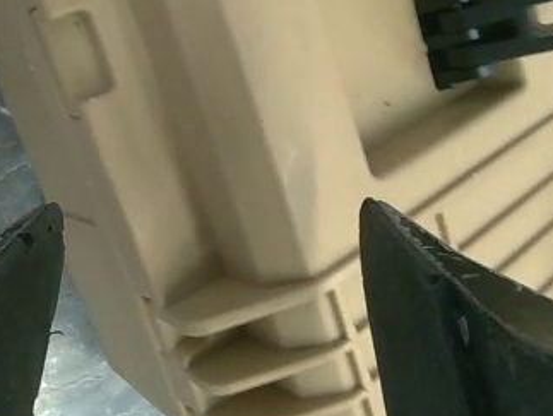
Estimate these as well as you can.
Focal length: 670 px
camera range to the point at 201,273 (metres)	0.189
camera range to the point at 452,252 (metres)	0.118
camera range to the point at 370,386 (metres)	0.197
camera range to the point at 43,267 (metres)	0.131
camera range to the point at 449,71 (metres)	0.227
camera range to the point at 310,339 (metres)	0.188
